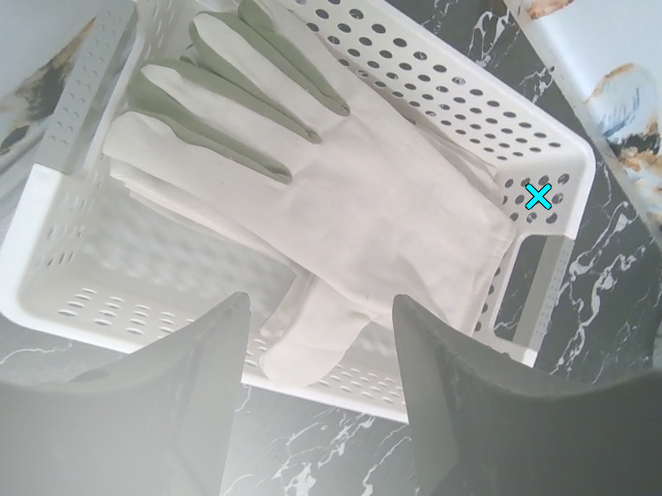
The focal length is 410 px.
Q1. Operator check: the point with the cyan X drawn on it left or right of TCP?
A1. Looks like right.

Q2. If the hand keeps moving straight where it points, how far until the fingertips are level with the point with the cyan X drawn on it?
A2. Roughly 14.1 cm.

